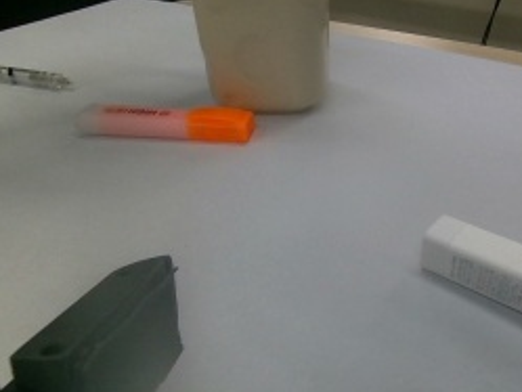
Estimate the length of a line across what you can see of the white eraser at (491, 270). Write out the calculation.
Real size ≈ 2.5 cm
Opposite edges: (483, 294), (505, 237)
Size in pixels = √((505 − 483)² + (294 − 237)²) = 61 px
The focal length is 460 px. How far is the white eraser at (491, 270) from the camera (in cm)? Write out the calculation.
Depth = focal length × real size ÷ size in pixels = 460 × 2.5 ÷ 61 = 18.9 cm
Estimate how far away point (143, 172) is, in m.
0.27
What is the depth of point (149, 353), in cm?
8.0
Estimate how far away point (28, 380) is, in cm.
6.0
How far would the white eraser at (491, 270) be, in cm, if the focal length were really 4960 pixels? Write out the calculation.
Depth = focal length × real size ÷ size in pixels = 4960 × 2.5 ÷ 61 = 203.3 cm
